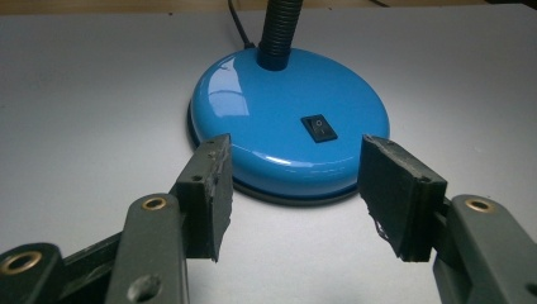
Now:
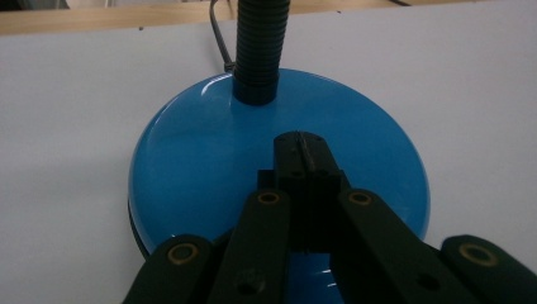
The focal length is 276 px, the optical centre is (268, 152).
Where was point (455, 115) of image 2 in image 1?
[414, 89]
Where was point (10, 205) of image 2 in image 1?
[107, 130]
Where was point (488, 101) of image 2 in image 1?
[439, 81]
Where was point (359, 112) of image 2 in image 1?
[344, 78]
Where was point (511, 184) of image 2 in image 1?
[446, 133]
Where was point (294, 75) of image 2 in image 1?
[298, 52]
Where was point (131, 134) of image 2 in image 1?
[179, 91]
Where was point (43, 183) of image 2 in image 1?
[124, 118]
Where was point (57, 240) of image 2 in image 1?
[144, 151]
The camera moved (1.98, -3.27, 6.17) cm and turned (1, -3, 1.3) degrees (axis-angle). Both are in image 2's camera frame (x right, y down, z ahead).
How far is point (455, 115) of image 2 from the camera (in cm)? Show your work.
In image 1: (414, 89)
Lens distortion: small
Corrected for the turn = (414, 89) rotated by (-1, 3, -1.3) degrees = (431, 89)
Shift in y = 89 - 115 = -26 px
Pixels from centre = 89 - 152 = -63 px
Depth = (focal length · move down - pixels from centre · move ahead) / shift = (276 · (-3.27) - (-63) · 6.17) / (-26) = (-902.52 - (-388.71)) / (-26) = -513.81 / (-26) = 19.8 cm
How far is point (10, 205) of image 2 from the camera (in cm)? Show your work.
In image 1: (107, 130)
Lens distortion: small
Corrected for the turn = (107, 130) rotated by (-1, 3, -1.3) degrees = (126, 139)
Shift in x = 126 - 10 = 116 px
Pixels from centre = 126 - 268 = -142 px
Depth = (focal length · move right - pixels from centre · move ahead) / shift = (276 · 1.98 - (-142) · 6.17) / 116 = (546.48 - (-876.14)) / 116 = 1422.62 / 116 = 12.3 cm
